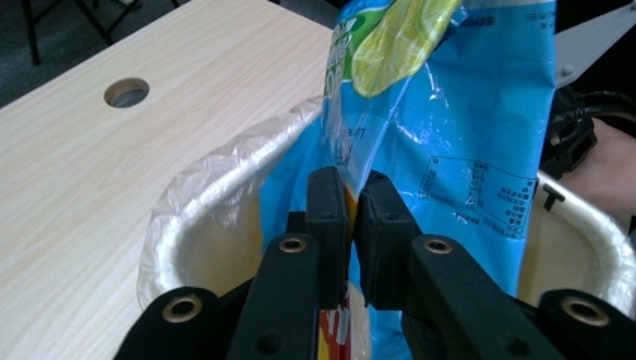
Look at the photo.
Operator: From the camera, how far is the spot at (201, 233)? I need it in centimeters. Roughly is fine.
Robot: 14 cm
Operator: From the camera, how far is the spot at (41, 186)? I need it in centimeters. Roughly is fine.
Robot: 31 cm
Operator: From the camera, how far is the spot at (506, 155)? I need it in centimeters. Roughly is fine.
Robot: 13 cm
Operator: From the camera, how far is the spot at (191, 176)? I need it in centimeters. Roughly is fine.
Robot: 14 cm
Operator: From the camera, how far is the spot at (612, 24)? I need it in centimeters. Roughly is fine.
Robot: 21 cm
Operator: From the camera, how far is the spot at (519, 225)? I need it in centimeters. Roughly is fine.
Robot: 13 cm
